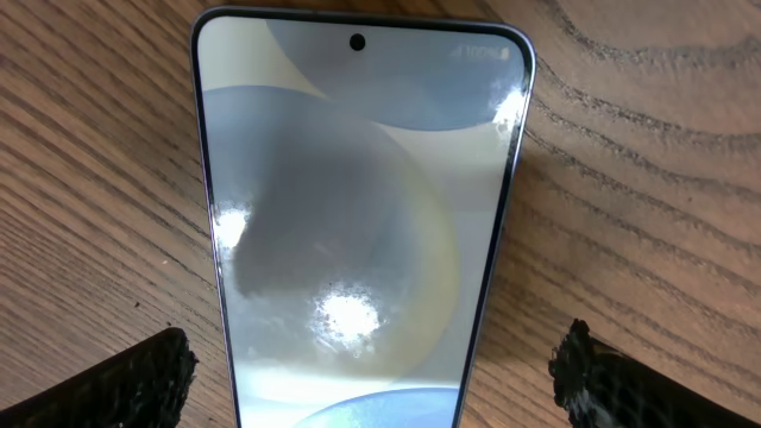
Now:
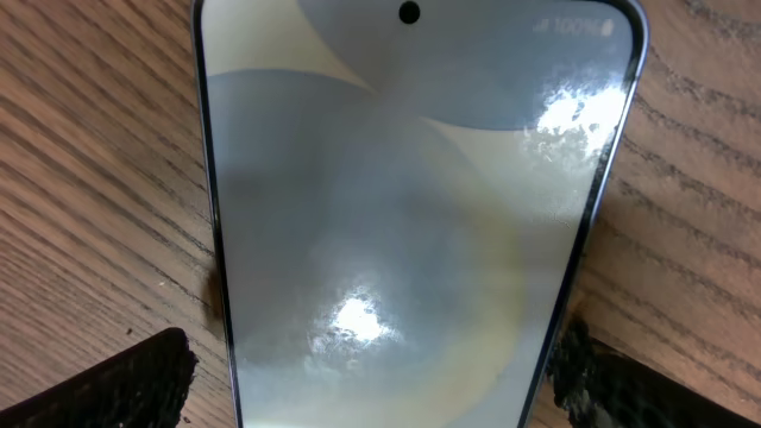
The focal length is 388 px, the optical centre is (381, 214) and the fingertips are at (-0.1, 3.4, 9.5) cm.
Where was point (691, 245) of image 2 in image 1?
[593, 220]
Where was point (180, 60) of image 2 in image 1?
[180, 77]
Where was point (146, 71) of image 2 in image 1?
[153, 86]
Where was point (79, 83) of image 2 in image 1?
[96, 96]
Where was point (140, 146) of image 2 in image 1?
[147, 147]
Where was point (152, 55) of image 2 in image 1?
[157, 73]
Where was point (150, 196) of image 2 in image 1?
[155, 188]
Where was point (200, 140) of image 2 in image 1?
[197, 142]
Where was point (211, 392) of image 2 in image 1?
[208, 357]
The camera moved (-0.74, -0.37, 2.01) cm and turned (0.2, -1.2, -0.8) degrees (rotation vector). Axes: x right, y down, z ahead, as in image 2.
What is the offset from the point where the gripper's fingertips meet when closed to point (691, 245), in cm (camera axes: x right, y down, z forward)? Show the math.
In image 1: (593, 220)
Lens distortion: small
Corrected for the turn = (593, 220) rotated by (-0.2, 1.2, 0.8) degrees = (604, 224)
Parallax in x = 604 - 691 = -87 px
Pixels from centre = 604 - 381 = 223 px
Depth = (focal length * move right - pixels from centre * move ahead) / parallax = (388 * (-0.74) - 223 * 2.01) / (-87) = (-287.12 - 448.23) / (-87) = -735.35 / (-87) = 8.5 cm
Right of the camera = (x - centre x) * depth / focal length = (691 - 381) * 8.5 / 388 = 6.8 cm
Down from the camera = (y - centre y) * depth / focal length = (245 - 214) * 8.5 / 388 = 0.7 cm
From the fingertips = (right, down, depth) - fingertips = (6.8, 0.7, 8.5) - (-0.1, 3.4, 9.5) = (6.9, -2.7, -1.0) cm
Between the fingers? no
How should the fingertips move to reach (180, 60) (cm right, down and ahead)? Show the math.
In image 1: (180, 77)
Lens distortion: small
Corrected for the turn = (180, 77) rotated by (-0.2, 1.2, 0.8) degrees = (192, 77)
Parallax in y = 77 - 60 = 17 px
Pixels from centre = 77 - 214 = -137 px
Depth = (focal length * move down - pixels from centre * move ahead) / parallax = (388 * (-0.37) - (-137) * 2.01) / 17 = (-143.56 - (-275.37)) / 17 = 131.81 / 17 = 7.8 cm
Right of the camera = (x - centre x) * depth / focal length = (180 - 381) * 7.8 / 388 = -4.0 cm
Down from the camera = (y - centre y) * depth / focal length = (60 - 214) * 7.8 / 388 = -3.1 cm
From the fingertips = (right, down, depth) - fingertips = (-4.0, -3.1, 7.8) - (-0.1, 3.4, 9.5) = (-3.9, -6.5, -1.7) cm
Between the fingers? no
